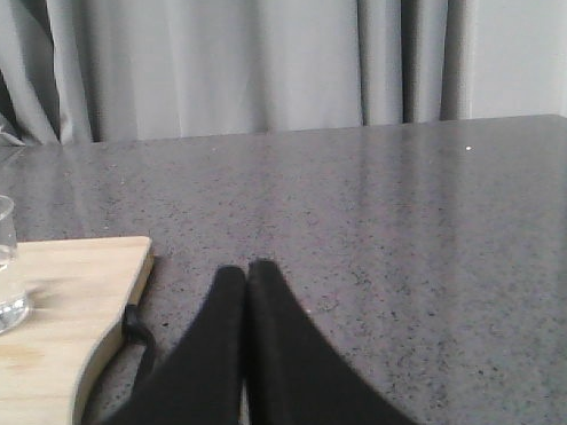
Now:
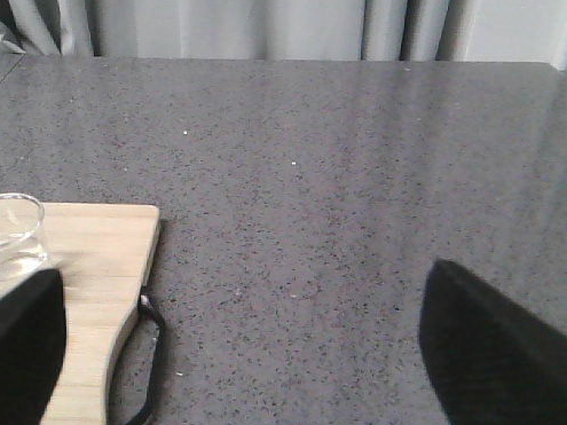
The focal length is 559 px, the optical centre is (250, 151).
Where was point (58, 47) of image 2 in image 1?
[58, 136]
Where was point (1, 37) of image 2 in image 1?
[0, 128]
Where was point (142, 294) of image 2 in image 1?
[128, 312]
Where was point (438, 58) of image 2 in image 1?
[442, 118]
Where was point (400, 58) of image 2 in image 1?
[403, 121]
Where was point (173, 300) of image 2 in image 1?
[166, 324]
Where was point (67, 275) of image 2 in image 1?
[41, 299]
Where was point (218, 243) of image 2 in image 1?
hidden
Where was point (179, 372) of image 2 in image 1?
hidden
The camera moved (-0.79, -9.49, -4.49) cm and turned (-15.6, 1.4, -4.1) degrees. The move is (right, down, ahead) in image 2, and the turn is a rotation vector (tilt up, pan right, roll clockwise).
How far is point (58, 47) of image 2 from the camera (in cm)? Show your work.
Same point in image 1: (58, 136)
Lens distortion: small
Without the rotation = (58, 136) rotated by (15.6, -1.4, 4.1) degrees = (40, -38)
Disparity in y = -38 - 47 = -85 px
Pixels from centre = -38 - 151 = -189 px
Depth = (focal length * move down - pixels from centre * move ahead) / disparity = (559 * (-9.49) - (-189) * (-4.49)) / (-85) = (-5304.91 - 848.61) / (-85) = -6153.52 / (-85) = 72.4 cm
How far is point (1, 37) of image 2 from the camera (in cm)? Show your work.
Same point in image 1: (0, 128)
Lens distortion: small
Without the rotation = (0, 128) rotated by (15.6, -1.4, 4.1) degrees = (-23, -51)
Disparity in y = -51 - 37 = -88 px
Pixels from centre = -51 - 151 = -202 px
Depth = (focal length * move down - pixels from centre * move ahead) / disparity = (559 * (-9.49) - (-202) * (-4.49)) / (-88) = (-5304.91 - 906.98) / (-88) = -6211.89 / (-88) = 70.6 cm
